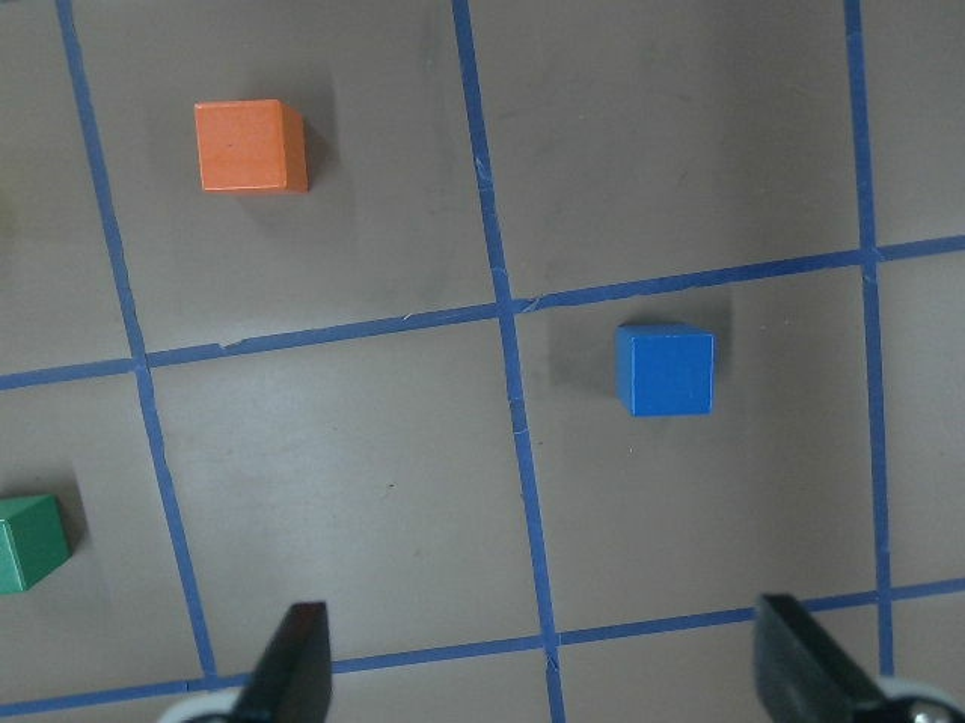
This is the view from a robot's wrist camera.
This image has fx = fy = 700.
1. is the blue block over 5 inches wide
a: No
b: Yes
a
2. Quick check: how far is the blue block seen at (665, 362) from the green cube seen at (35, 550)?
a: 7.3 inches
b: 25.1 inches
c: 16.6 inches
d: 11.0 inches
c
